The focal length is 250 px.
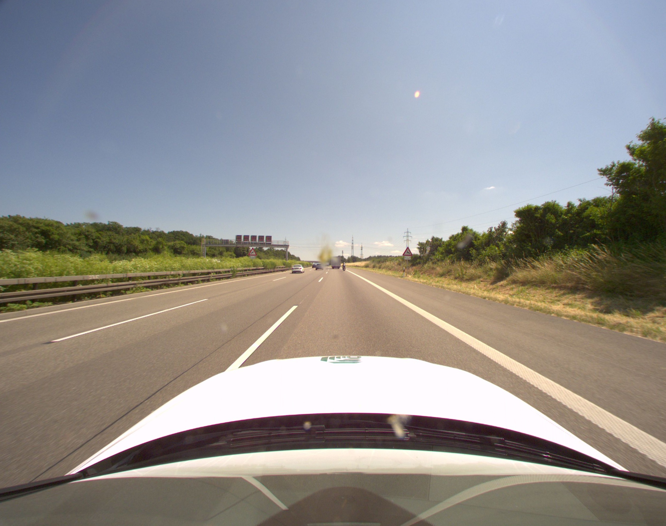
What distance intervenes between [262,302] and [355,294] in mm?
4240

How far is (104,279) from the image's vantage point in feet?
38.5

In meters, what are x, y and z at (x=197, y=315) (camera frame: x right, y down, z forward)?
(-4.24, 1.62, 7.55)

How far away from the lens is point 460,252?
2264 centimetres

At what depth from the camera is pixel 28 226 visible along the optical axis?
30.0m

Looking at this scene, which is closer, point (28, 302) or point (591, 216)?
point (28, 302)

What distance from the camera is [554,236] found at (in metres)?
14.3

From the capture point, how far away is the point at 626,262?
910 centimetres

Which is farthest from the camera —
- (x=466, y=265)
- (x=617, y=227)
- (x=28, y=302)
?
(x=466, y=265)

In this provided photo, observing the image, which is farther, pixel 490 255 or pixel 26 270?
pixel 490 255

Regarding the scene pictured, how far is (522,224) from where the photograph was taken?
650 inches

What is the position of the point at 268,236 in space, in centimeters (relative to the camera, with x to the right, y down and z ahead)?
(-1764, -638, 6386)

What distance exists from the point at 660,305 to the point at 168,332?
511 inches

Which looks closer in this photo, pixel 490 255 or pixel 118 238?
pixel 490 255

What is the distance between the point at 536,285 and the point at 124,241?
2149 inches

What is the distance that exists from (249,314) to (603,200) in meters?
17.1

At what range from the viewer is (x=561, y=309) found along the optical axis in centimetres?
741

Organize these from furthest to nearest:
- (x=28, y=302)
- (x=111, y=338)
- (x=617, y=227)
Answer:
(x=617, y=227) > (x=28, y=302) > (x=111, y=338)

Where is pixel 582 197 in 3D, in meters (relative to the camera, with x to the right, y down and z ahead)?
(12.89, -3.33, 13.14)

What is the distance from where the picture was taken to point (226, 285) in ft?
61.8

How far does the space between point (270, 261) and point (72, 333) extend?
3566cm

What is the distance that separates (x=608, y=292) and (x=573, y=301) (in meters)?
1.00

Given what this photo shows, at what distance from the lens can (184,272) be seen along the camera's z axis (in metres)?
17.4
